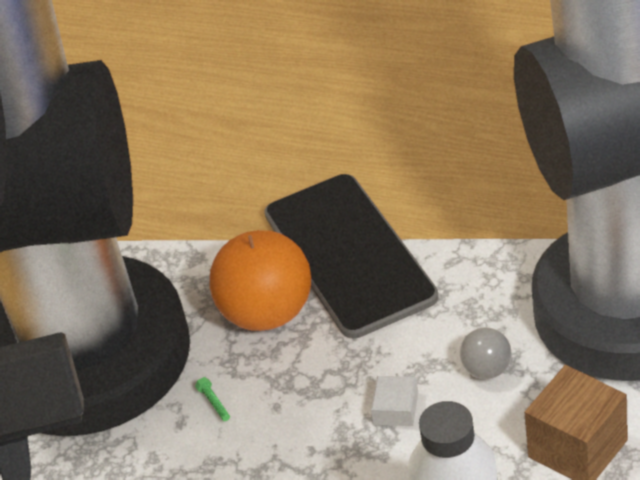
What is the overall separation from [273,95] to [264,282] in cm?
27.2

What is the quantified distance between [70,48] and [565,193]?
0.586 metres

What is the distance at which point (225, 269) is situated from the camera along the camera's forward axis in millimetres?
1147

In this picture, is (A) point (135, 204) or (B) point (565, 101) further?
(A) point (135, 204)

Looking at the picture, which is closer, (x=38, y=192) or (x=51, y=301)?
(x=38, y=192)

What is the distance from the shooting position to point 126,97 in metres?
1.392

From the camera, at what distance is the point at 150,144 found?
1345mm

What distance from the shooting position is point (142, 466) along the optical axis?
3.642 feet

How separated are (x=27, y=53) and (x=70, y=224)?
0.107 meters

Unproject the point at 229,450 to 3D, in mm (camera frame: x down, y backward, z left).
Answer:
(137, -1110, 59)

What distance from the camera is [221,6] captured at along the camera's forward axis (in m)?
1.464

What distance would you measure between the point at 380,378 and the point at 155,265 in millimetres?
218

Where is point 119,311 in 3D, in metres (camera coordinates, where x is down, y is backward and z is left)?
(0.047, -1.124, 0.132)

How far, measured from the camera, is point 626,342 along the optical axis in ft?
3.551

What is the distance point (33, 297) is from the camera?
1.084 metres

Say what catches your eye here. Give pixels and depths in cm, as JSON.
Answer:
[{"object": "phone", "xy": [352, 256], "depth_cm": 121.0}]

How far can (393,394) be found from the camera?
1.101 metres

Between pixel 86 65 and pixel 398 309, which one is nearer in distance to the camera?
pixel 86 65
